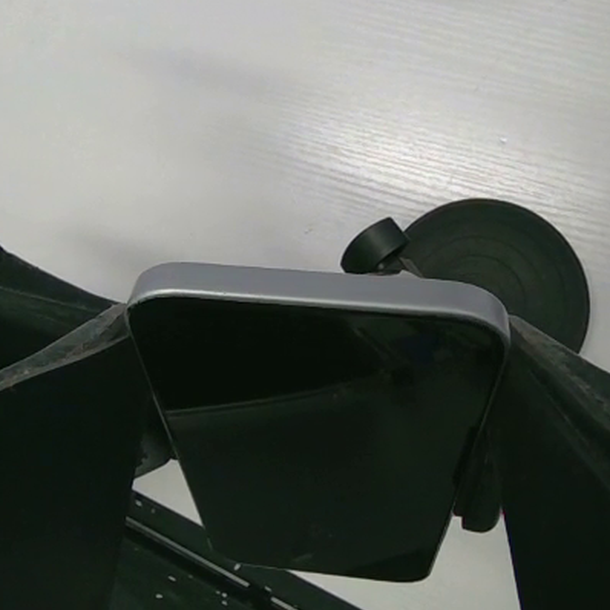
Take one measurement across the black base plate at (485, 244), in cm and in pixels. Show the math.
Real size ≈ 9.7 cm
Edge pixels: (421, 216), (589, 299)
Apparent size = √((589 − 421)² + (299 − 216)²) = 187 px
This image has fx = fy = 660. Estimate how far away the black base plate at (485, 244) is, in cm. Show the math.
Depth = focal length × real size / apparent size = 660 × 9.7 / 187 = 34.2 cm
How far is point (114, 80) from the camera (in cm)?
45.0
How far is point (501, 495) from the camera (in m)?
0.13
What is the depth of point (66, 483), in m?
0.10
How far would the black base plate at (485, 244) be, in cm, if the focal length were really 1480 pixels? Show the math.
Depth = focal length × real size / apparent size = 1480 × 9.7 / 187 = 76.8 cm
